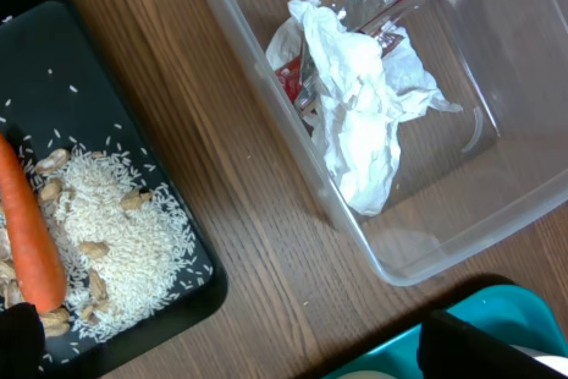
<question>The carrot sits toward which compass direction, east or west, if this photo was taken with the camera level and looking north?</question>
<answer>west</answer>
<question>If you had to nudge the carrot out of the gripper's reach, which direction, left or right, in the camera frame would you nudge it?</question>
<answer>left</answer>
